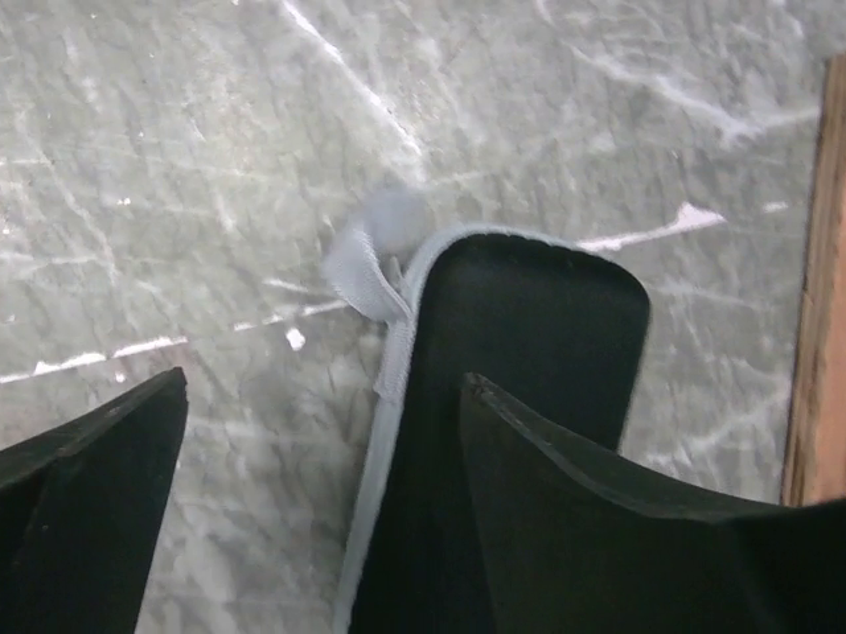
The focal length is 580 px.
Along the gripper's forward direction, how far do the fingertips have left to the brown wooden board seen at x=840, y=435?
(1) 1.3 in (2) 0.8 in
(1) 1.3 in

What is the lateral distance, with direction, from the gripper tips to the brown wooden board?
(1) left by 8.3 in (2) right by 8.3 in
(2) right by 8.3 in

